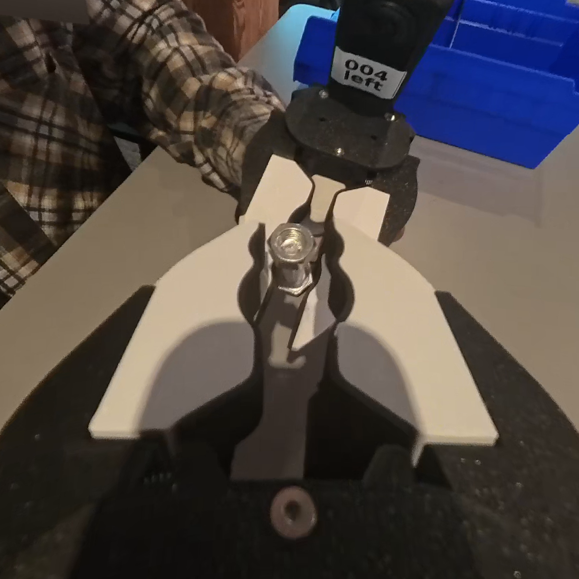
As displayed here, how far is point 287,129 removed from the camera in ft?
0.66

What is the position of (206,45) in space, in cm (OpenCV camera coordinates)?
(-8.2, -24.4, 35.2)

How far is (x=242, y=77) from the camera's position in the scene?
0.33 meters

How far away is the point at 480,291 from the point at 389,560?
308 mm

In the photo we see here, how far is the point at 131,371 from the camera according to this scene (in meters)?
0.07

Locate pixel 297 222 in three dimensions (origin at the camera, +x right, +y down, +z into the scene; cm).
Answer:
(0.4, -3.6, 19.3)

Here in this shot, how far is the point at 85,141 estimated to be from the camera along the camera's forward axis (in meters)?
0.35

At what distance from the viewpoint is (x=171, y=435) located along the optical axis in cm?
6.5

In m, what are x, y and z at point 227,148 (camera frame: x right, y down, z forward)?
(-0.053, -0.121, 0.311)

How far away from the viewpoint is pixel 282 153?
0.645 feet

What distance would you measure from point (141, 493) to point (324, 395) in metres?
0.22

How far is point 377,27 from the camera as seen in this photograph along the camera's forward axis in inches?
6.11

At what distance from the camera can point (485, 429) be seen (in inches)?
2.60

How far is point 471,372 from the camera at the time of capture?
75mm
